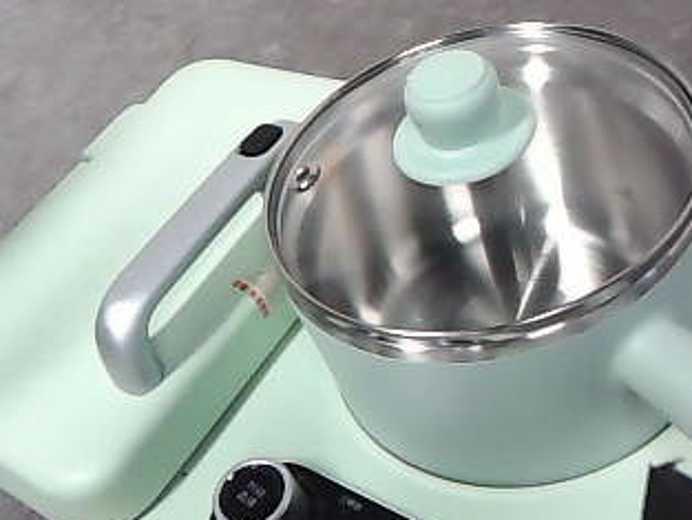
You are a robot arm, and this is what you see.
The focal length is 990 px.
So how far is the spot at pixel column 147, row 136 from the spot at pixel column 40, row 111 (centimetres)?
Approximately 25.8 cm

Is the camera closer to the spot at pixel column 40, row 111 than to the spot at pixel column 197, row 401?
No

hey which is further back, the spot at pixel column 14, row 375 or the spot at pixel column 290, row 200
The spot at pixel column 14, row 375

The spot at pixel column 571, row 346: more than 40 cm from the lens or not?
No

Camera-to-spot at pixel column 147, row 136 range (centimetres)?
Approximately 53.0 cm

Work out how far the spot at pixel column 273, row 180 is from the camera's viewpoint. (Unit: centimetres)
Approximately 38.0 cm

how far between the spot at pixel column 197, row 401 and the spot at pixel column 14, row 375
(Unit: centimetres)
Approximately 9.0 cm

